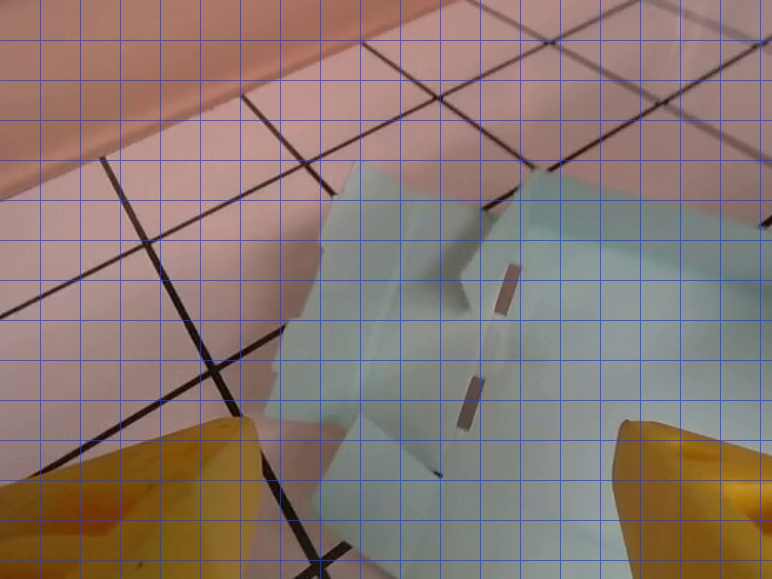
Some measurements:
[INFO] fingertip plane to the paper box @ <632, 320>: 0.127 meters
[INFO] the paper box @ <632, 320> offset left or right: Right: 0.078 meters
